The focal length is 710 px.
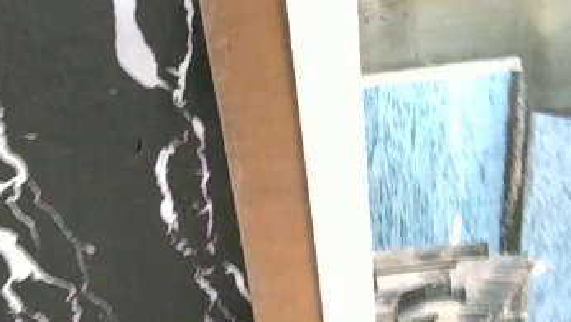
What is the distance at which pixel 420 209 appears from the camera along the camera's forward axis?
0.594 ft

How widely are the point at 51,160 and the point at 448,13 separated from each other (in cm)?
10.3

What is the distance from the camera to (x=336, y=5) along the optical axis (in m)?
0.156

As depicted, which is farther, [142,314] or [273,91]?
[142,314]

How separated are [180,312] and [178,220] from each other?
3.4 cm

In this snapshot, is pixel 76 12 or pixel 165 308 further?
pixel 165 308

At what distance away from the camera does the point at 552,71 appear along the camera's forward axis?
0.161 m

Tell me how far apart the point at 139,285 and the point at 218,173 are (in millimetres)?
47

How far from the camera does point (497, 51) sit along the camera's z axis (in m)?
0.160

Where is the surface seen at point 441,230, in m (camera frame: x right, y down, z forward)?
(0.039, 0.018, 0.184)

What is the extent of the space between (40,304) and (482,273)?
130mm

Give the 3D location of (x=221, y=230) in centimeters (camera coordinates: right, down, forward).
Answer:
(-1.8, 1.9, 19.3)

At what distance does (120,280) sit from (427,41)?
10.8 centimetres

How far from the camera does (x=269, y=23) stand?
0.525 ft

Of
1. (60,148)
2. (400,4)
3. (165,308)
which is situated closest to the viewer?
(400,4)

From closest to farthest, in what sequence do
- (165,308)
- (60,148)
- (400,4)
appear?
(400,4) < (60,148) < (165,308)

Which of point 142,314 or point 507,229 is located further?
point 142,314

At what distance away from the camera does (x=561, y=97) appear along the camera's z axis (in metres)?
0.164

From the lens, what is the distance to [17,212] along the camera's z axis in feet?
0.635

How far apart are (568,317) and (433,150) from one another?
0.065 meters

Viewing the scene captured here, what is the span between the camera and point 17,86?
174 millimetres

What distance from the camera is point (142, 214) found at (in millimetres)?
192

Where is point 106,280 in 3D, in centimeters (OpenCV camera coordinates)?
(-5.3, 3.5, 20.5)
